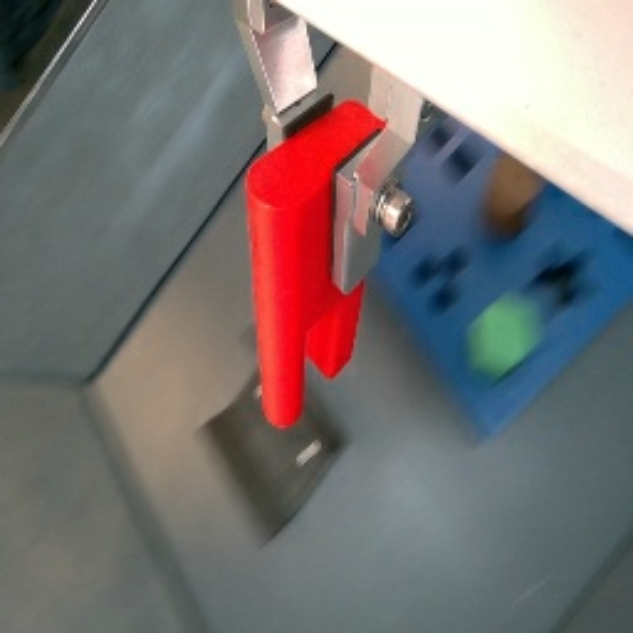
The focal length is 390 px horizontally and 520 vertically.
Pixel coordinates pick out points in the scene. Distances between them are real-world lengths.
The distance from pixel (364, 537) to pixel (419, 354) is 150 mm.
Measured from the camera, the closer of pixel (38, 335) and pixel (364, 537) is pixel (364, 537).
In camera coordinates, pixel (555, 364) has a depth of 320 mm.
